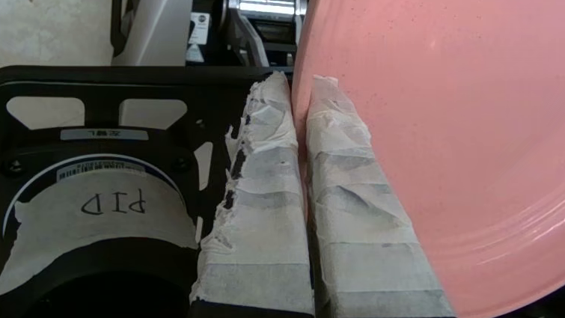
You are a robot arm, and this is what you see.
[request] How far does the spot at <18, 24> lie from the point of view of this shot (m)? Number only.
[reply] 0.967
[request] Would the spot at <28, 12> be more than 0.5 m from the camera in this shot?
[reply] Yep
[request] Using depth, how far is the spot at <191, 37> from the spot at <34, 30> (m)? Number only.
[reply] 0.368
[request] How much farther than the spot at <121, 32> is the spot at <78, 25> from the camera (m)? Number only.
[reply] 0.153
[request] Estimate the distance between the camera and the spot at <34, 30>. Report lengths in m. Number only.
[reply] 0.983
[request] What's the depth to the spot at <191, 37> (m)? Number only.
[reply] 0.893
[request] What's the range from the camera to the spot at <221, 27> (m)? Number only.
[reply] 0.912
